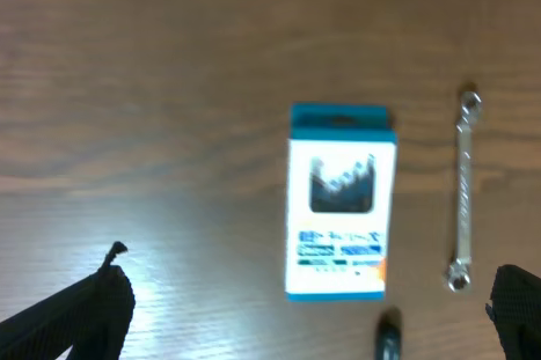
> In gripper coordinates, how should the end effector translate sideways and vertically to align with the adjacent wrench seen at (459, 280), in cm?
Right by 12.7 cm; down by 15.5 cm.
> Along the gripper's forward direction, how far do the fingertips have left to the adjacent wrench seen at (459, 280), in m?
0.176 m.
